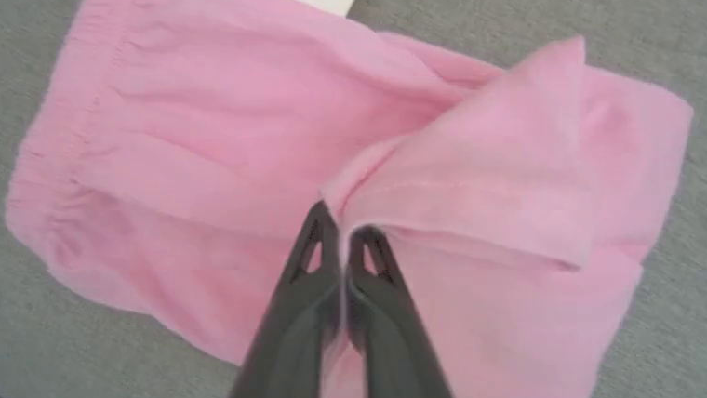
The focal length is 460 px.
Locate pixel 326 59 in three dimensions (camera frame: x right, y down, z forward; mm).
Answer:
(-9, -47, 150)

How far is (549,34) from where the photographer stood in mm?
184

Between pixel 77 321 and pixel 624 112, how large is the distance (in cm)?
22.6

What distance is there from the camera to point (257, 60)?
14.8 cm

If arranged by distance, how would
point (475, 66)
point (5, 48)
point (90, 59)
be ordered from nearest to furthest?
point (90, 59) < point (475, 66) < point (5, 48)

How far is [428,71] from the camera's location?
0.159m

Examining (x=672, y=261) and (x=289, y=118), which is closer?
(x=289, y=118)

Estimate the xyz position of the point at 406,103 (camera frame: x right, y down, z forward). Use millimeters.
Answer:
(19, -33, 159)

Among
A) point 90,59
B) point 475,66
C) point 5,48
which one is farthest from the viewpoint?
point 5,48

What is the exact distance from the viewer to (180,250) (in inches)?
6.05

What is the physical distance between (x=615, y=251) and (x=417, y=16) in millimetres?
112

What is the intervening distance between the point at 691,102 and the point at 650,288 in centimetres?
7.3

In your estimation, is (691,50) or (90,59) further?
(691,50)

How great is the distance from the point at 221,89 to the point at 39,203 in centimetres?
7.0

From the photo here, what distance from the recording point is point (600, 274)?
142mm

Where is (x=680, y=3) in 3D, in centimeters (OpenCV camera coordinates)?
(13.1, -7.8, 18.4)

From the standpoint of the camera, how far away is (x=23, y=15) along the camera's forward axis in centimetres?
19.2

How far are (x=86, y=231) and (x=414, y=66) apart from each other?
12.3cm

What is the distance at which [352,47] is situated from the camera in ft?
0.489

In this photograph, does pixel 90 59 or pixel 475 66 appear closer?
pixel 90 59

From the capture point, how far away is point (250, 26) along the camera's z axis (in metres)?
0.144

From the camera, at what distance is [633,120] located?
0.153 m
